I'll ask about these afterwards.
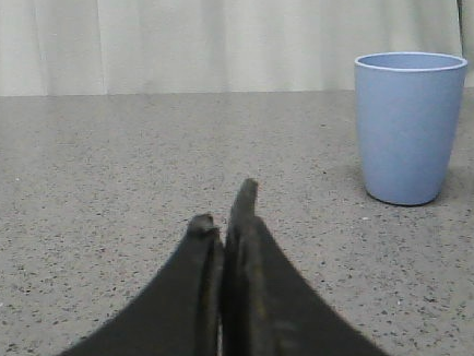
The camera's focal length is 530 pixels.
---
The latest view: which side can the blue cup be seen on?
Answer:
right
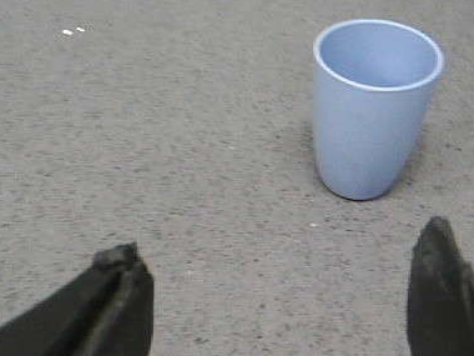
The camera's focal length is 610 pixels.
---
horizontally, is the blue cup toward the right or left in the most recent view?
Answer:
right
